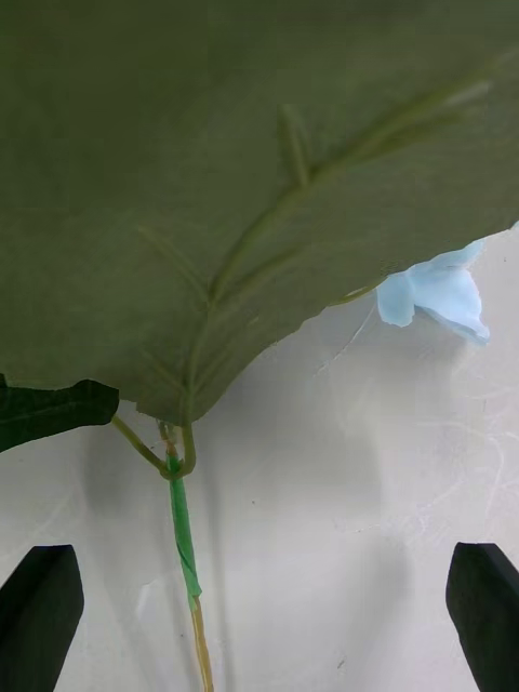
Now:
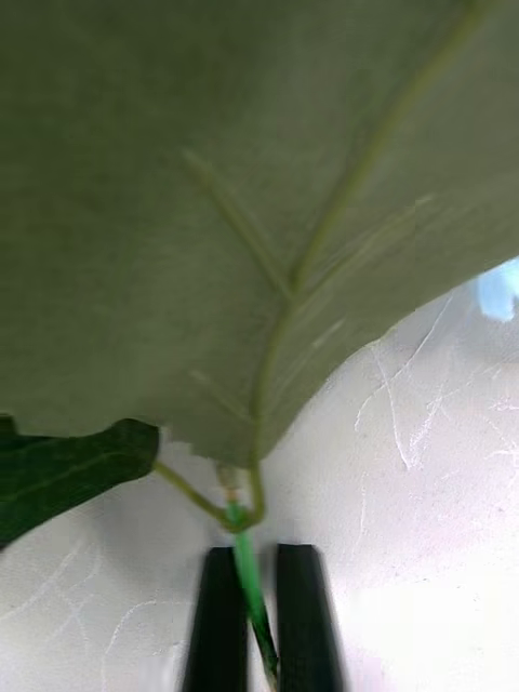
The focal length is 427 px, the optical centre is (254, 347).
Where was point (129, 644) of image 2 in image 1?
[109, 579]
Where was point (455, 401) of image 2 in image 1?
[381, 381]
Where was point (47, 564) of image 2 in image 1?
[42, 510]
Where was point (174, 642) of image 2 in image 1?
[148, 579]
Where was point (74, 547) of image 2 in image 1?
[65, 495]
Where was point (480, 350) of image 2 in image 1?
[402, 340]
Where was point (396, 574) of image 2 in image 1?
[332, 524]
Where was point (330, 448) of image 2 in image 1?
[279, 417]
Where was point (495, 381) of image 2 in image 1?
[414, 365]
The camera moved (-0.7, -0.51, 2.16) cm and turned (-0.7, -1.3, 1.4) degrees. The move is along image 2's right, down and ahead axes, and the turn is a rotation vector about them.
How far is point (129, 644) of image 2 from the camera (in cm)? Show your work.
Match in image 1: (109, 579)
Lens distortion: too large to triangulate
Estimated depth ≈ 9.9 cm
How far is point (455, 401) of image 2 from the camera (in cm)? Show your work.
Match in image 1: (381, 381)
Lens distortion: small
Without the rotation = (381, 381) rotated by (0.7, 1.3, -1.4) degrees = (392, 373)
Disparity in x = 392 - 455 = -63 px
Pixels from centre = 392 - 254 = 138 px
Depth = (focal length · move right - pixels from centre · move ahead) / disparity = (427 · (-0.7) - 138 · 2.16) / (-63) = (-298.9 - 298.08) / (-63) = -596.98 / (-63) = 9.5 cm
